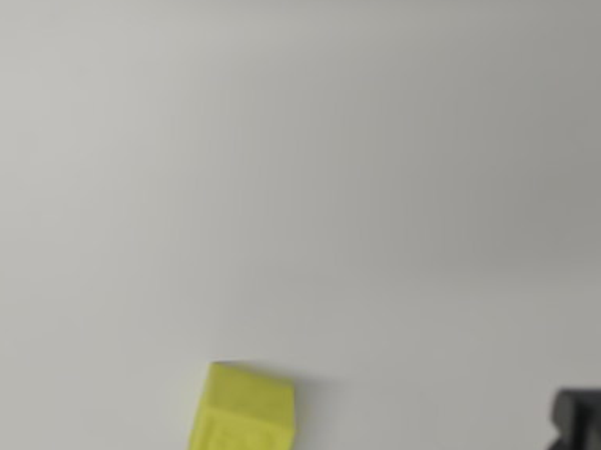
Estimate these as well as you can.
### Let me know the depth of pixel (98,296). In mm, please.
Around 488 millimeters.

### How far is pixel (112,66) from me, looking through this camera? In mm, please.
Around 452 millimeters.

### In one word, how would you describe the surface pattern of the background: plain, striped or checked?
Plain

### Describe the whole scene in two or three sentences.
A plain, pale grey surface fills most of the view, with soft shading toward the right. A yellow-green block is partly cut off by the bottom edge, and a dark object that may be part of the gripper shows in the lower right corner.

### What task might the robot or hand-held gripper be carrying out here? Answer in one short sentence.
It may be moving in to pick up a small object, though no grasp is visible yet.

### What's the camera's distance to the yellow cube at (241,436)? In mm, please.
Around 460 millimeters.

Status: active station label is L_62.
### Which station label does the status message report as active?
The active station label is L_62.

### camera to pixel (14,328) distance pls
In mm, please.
Around 491 millimeters.

